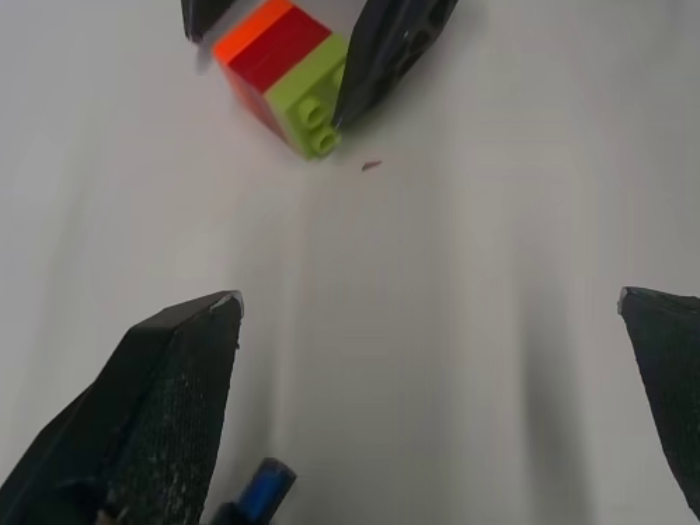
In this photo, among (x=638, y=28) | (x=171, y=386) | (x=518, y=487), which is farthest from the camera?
(x=638, y=28)

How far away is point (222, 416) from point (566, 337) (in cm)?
10.4

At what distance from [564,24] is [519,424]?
14.1 centimetres

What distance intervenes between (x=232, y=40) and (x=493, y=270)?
0.369ft

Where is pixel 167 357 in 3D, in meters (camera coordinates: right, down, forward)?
(-0.024, 0.012, 0.074)

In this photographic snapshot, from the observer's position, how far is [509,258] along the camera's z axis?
0.168 meters

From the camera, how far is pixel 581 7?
19.4 centimetres

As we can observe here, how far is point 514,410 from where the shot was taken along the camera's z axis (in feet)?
0.499

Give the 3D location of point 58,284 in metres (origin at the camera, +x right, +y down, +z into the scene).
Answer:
(-0.099, 0.007, 0.193)

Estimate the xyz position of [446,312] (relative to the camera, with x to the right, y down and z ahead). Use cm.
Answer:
(2.9, 1.5, 16.6)

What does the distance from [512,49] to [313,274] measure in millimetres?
107

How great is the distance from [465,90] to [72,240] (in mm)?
147

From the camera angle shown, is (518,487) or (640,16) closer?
(518,487)

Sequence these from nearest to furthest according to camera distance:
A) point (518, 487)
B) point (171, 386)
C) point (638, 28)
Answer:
point (171, 386) < point (518, 487) < point (638, 28)

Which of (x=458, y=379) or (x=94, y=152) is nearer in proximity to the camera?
(x=458, y=379)

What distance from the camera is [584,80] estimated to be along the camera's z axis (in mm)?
184

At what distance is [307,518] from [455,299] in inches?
2.93

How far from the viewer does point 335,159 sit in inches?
7.56

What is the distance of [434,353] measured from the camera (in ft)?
0.532

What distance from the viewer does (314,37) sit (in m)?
0.175

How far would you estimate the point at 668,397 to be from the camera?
0.084 metres

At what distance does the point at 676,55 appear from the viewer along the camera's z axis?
0.594ft

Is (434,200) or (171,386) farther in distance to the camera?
(434,200)
